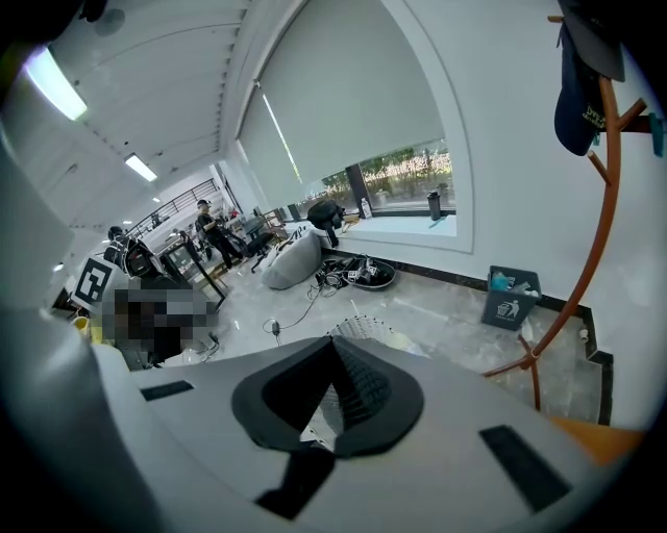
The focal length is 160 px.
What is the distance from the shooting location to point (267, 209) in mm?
3377

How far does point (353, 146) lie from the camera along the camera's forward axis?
111.3 cm

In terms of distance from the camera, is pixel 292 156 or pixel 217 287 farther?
pixel 217 287

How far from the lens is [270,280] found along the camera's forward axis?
65.06 inches

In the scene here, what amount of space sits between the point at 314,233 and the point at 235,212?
4215mm

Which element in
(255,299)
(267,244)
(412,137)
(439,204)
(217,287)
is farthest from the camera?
(267,244)

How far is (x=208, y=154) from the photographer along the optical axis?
278.7 centimetres

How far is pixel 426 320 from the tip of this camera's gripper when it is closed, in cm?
98.5

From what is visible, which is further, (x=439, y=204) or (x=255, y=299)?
(x=255, y=299)

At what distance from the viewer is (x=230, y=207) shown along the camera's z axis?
14.581ft

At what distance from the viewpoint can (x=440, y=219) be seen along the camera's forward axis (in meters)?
1.001

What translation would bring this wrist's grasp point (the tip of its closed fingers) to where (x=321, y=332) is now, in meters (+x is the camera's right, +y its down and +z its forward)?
(-0.083, 0.458, 0.964)

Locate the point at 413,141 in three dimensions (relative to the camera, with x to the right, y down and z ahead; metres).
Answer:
(0.499, -0.760, 0.789)

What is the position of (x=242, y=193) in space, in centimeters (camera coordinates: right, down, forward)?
(-237.6, -177.4, 356.5)

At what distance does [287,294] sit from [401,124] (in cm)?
178.0

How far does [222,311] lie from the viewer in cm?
184.5

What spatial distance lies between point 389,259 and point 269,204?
2950mm

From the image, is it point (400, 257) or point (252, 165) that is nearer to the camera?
point (400, 257)

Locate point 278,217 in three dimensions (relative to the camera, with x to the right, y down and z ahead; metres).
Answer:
(-1.208, -0.972, 3.273)

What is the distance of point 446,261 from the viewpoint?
92.7 centimetres

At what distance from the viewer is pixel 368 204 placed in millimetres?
1432

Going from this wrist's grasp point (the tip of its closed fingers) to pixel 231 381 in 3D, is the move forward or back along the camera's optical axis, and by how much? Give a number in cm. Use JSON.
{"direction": "back", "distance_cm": 5.7}

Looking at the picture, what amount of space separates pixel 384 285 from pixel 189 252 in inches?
98.39

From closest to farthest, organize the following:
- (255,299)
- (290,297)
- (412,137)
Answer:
(412,137) < (290,297) < (255,299)

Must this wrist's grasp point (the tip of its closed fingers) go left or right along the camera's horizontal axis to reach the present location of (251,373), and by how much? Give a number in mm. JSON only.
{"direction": "left", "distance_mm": 31}

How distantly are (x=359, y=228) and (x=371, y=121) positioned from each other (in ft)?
2.879

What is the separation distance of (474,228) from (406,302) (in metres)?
0.629
